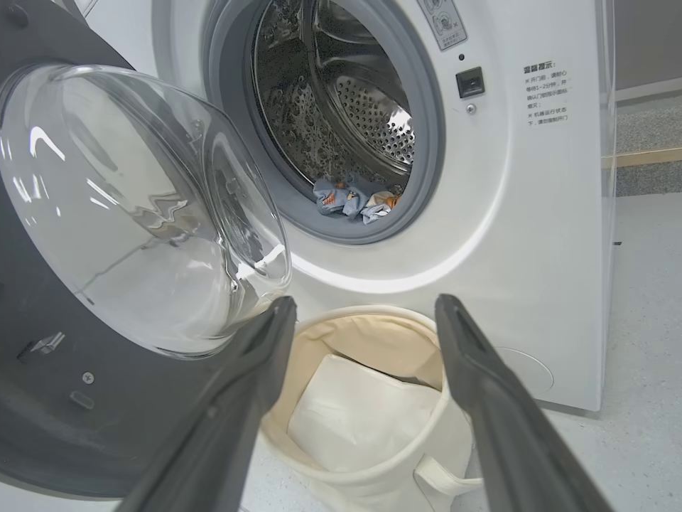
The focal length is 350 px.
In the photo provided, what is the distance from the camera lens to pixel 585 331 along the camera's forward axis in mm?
370

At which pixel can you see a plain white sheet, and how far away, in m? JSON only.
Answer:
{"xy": [361, 412], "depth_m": 0.546}

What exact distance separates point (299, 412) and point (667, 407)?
53.0 centimetres

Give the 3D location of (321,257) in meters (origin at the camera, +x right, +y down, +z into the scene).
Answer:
(-0.032, 0.003, 0.587)

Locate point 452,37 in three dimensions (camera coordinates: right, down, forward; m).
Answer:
(0.096, -0.187, 0.289)

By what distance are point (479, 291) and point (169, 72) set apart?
510mm

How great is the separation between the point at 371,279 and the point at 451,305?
458 millimetres

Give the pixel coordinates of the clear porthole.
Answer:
[126,207]

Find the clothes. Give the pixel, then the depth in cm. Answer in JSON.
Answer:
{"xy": [353, 199], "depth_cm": 54.6}

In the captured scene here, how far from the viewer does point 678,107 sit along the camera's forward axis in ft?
2.655

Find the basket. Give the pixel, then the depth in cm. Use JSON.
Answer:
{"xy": [339, 316], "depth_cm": 57.9}

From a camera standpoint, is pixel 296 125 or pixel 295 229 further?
pixel 296 125

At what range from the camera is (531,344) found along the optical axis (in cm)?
42.5

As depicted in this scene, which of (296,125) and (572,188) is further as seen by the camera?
(296,125)

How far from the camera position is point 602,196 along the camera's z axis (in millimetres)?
285

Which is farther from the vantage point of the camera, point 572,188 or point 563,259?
point 563,259

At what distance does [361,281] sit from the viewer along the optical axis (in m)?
0.559

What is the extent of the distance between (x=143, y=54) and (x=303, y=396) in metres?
0.550

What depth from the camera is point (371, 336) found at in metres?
0.562

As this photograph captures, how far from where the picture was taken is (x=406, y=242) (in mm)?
467

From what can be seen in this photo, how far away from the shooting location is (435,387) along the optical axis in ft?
1.711
